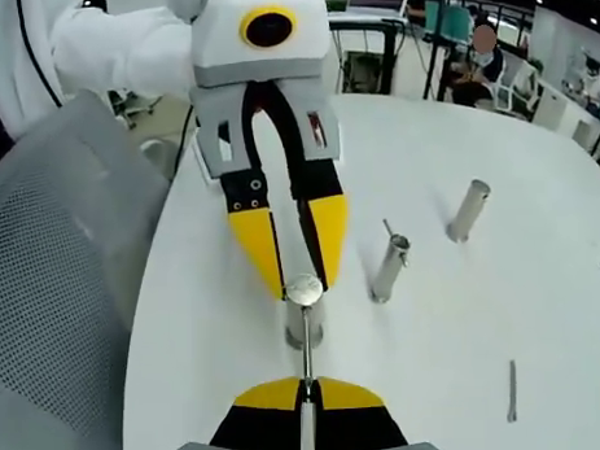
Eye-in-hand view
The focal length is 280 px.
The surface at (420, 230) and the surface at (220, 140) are 202 millimeters apart.
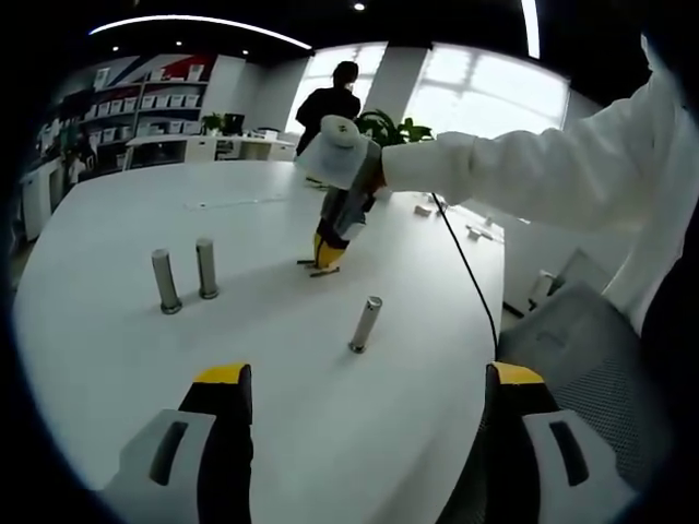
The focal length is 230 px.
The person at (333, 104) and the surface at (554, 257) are 2362 millimeters apart.
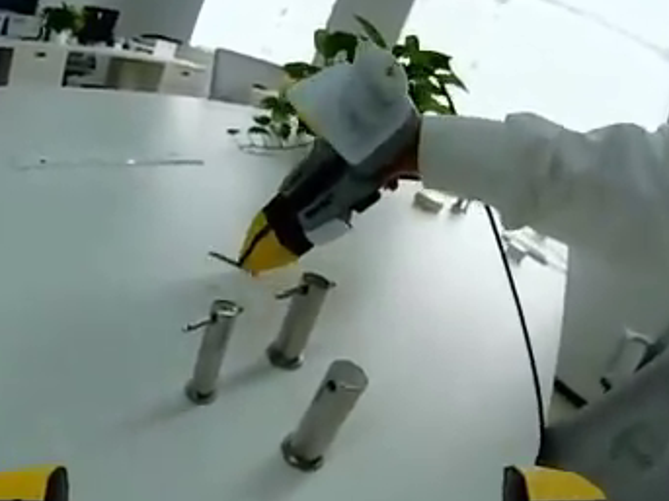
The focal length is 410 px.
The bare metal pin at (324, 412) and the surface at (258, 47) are 3740 millimeters apart.
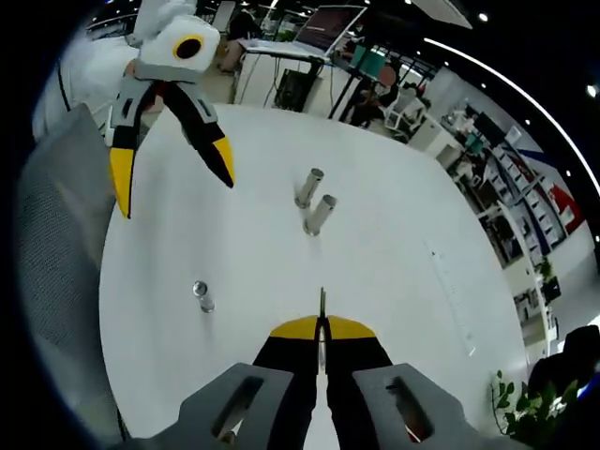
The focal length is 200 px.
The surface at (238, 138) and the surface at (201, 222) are 213 millimeters apart.
